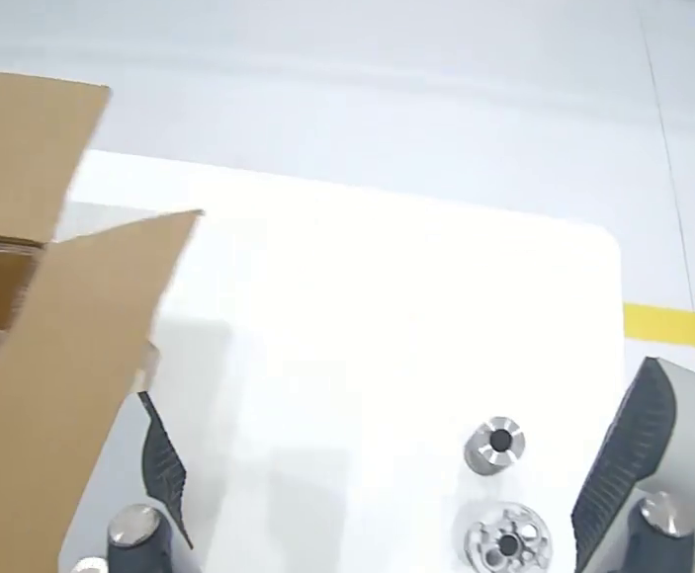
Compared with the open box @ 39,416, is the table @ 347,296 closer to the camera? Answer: No
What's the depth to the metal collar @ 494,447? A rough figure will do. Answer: Close to 34cm.
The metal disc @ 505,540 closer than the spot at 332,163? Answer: Yes
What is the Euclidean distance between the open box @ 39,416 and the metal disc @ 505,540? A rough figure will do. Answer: It's about 29cm.
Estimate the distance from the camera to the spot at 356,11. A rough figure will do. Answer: Around 167cm.
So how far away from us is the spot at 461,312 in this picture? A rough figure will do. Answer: 44cm.
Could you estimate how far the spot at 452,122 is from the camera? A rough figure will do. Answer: The camera is 139cm from the spot at 452,122.
